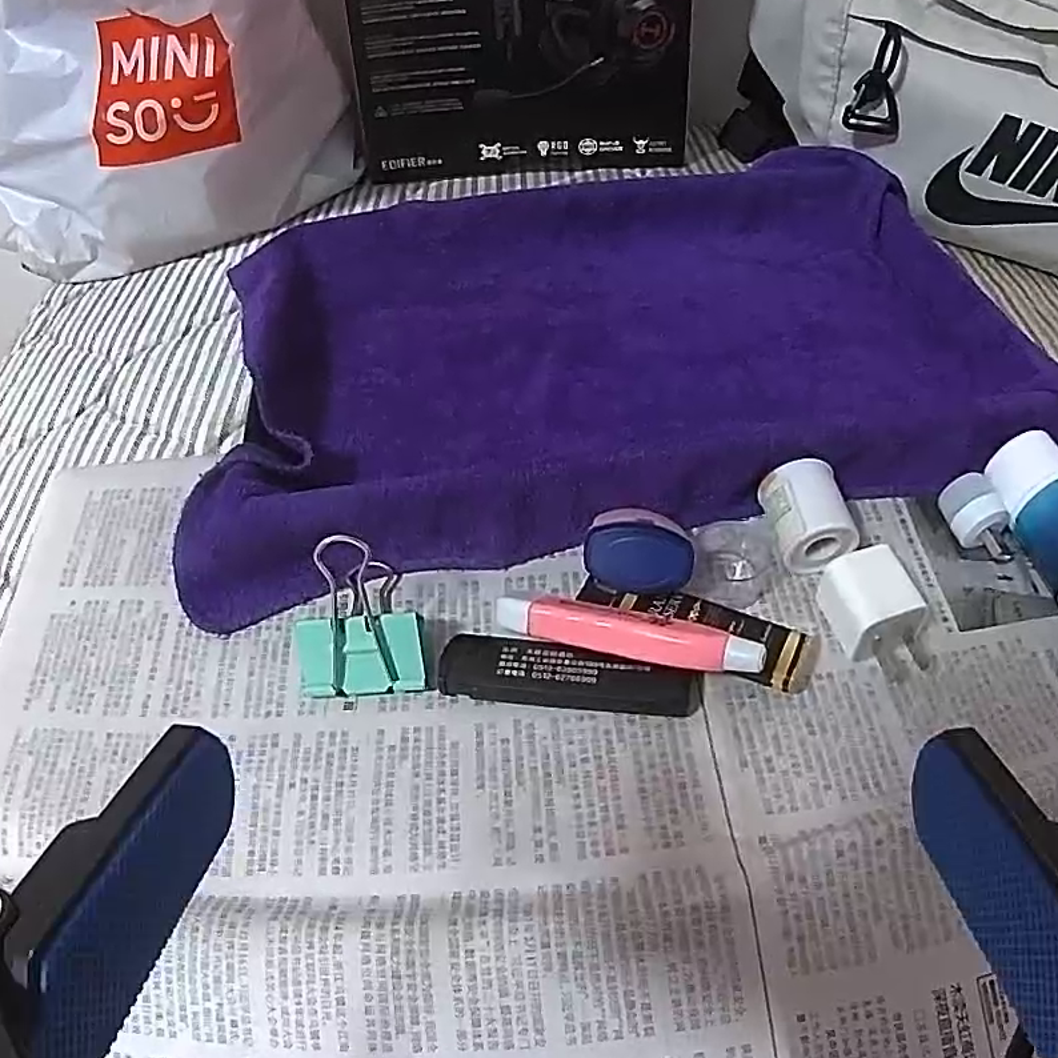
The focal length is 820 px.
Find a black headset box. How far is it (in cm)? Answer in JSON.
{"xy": [512, 4], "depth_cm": 41.9}
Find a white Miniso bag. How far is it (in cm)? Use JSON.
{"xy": [131, 43], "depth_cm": 34.2}
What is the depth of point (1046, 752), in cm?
22.7
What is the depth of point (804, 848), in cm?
21.5
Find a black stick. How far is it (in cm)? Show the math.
Pixel: (576, 677)
Opposite edges: (436, 663), (701, 688)
Span in the image = sqrt((701 - 436)^2 + (688 - 663)^2) = 266 px
Actual span ≈ 8.4 cm
Depth = focal length * actual span / span in the image = 820 * 8.4 / 266 = 25.9 cm
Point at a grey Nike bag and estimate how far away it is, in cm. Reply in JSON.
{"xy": [1054, 108], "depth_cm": 35.8}
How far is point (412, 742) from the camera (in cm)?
24.6
